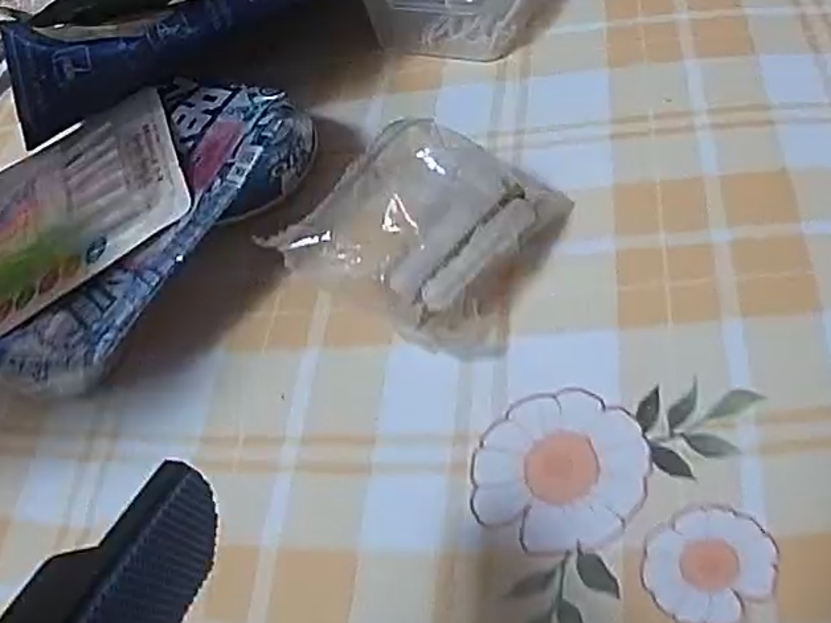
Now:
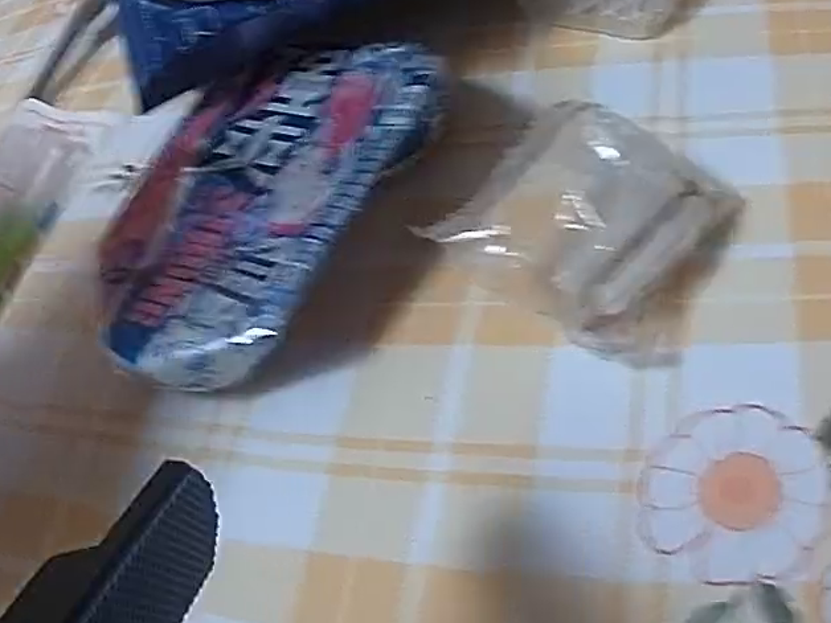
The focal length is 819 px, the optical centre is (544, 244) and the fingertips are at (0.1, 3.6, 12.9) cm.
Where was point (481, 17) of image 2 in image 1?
[341, 48]
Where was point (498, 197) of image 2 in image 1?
[336, 210]
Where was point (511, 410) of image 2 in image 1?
[354, 404]
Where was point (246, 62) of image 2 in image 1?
[120, 97]
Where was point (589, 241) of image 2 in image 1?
[414, 243]
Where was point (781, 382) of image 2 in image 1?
[602, 367]
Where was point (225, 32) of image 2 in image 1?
[98, 69]
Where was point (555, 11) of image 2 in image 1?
[408, 39]
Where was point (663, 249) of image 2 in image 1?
[486, 248]
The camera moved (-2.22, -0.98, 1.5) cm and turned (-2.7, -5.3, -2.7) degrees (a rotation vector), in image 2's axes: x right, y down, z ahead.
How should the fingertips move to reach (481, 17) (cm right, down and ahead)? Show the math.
Same point in image 1: (341, 48)
Lens distortion: too large to triangulate
Depth by eye: about 28.5 cm
Right of the camera: about -2.3 cm
Down from the camera: about -8.1 cm
From the fingertips = (right, down, depth) - fingertips = (-2.3, -8.1, 28.5) - (0.1, 3.6, 12.9) = (-2.4, -11.7, 15.6) cm
Would closing now pinch that exact spot? no
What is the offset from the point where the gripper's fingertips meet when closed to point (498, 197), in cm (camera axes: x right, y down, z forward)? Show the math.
Same point in image 1: (336, 210)
Lens distortion: small
With the camera's turn undone = (336, 210) rotated by (2.7, 5.3, 2.7) degrees = (417, 164)
Parallax in x = 417 - 498 = -81 px
Pixels from centre = 417 - 544 = -127 px
Depth = (focal length * move right - pixels from centre * move ahead) / parallax = (819 * (-2.22) - (-127) * 1.5) / (-81) = (-1818.18 - (-190.5)) / (-81) = -1627.68 / (-81) = 20.1 cm
Right of the camera = (x - centre x) * depth / focal length = (498 - 544) * 20.1 / 819 = -1.1 cm
Down from the camera = (y - centre y) * depth / focal length = (197 - 244) * 20.1 / 819 = -1.2 cm
From the fingertips = (right, down, depth) - fingertips = (-1.1, -1.2, 20.1) - (0.1, 3.6, 12.9) = (-1.2, -4.8, 7.2) cm
Would closing now pinch that exact spot? no
